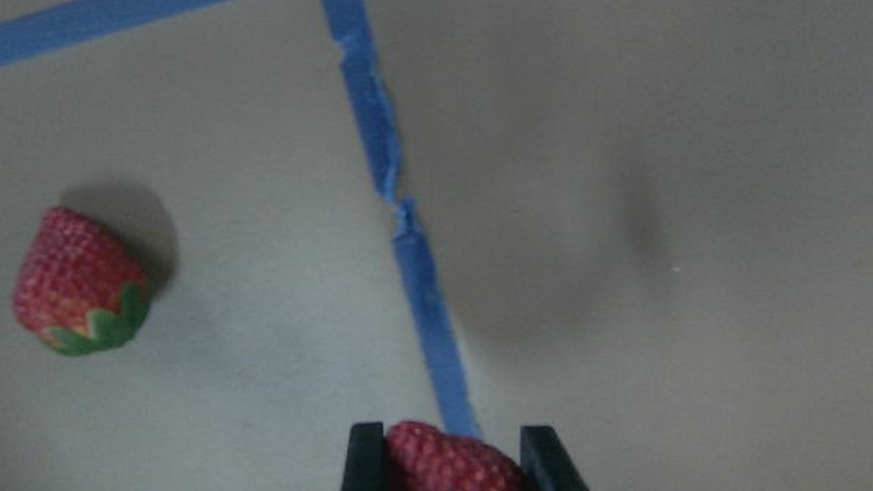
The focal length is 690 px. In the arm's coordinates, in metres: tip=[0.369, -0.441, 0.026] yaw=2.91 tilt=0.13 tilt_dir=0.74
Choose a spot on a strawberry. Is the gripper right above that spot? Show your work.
Strawberry: pixel (79, 298)
Spot straight below the gripper: (453, 467)
Gap right in the picture ≈ -0.088 m
Gap up in the picture ≈ 0.040 m
Picture right, in the arm's axes = (cos(yaw), sin(yaw)) = (cos(2.91), sin(2.91)) = (-0.973, 0.230)
Picture up, in the arm's axes = (-sin(yaw), cos(yaw)) = (-0.230, -0.973)
Move = gap right × picture right + gap up × picture up = -0.088 × (-0.973, 0.230) + 0.040 × (-0.230, -0.973) = (0.076, -0.059) m
Target = tip + move = (0.369, -0.441) + (0.076, -0.059) = (0.445, -0.500) m
Distance to move = √(0.076² + (-0.059)²) = 0.096 m
Lined up (within 0.02 m)? 0.096 ≥ 0.02, so no
